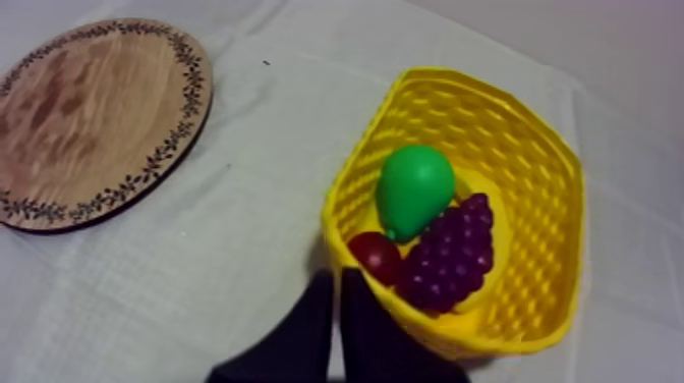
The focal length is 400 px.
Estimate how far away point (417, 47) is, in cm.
49.6
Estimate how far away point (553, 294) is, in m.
0.25
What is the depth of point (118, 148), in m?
0.32
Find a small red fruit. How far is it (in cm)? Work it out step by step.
Location: (375, 255)
Edges: (358, 235), (396, 272)
Apparent size = sqrt((396 - 358)**2 + (272 - 235)**2) = 53 px
Real size ~ 4.0 cm
Distance from the camera = focal length * real size / apparent size = 400 * 4.0 / 53 = 30.2 cm
